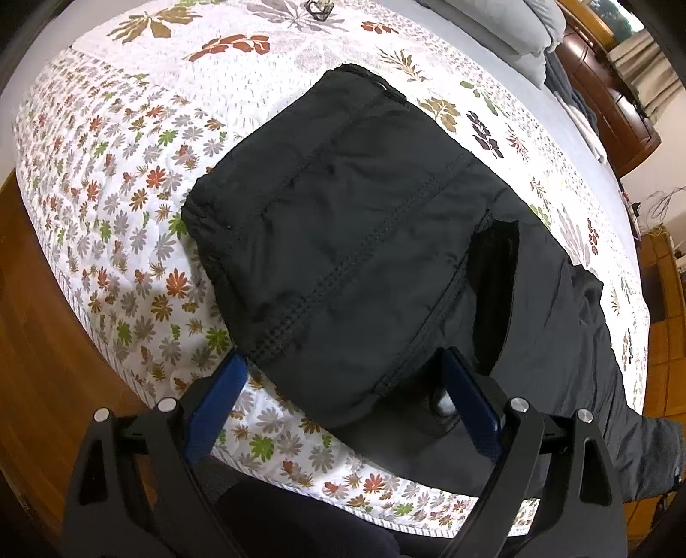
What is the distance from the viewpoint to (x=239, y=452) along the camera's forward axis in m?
0.11

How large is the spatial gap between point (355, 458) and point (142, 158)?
218 millimetres

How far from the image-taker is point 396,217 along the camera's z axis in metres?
0.11

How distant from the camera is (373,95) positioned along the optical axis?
126 millimetres

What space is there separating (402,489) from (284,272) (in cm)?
15.3

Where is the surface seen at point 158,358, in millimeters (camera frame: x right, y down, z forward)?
(-98, 41, 109)

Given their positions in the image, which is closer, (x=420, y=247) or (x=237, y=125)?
(x=420, y=247)

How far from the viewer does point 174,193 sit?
11.5cm

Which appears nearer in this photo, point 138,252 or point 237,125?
point 138,252

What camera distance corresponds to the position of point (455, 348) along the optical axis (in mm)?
105

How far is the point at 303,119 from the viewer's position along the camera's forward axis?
11.2cm

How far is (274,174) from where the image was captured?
0.10 meters

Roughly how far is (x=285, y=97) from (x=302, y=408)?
198mm

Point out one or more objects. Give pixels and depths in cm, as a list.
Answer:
- pants (343,240): 10.5 cm
- quilt (129,180): 10.6 cm

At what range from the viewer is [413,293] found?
111 millimetres

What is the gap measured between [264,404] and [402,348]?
7.7cm

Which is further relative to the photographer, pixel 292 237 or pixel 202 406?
pixel 292 237

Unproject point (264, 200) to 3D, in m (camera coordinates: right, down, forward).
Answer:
(-0.031, -0.031, 0.096)
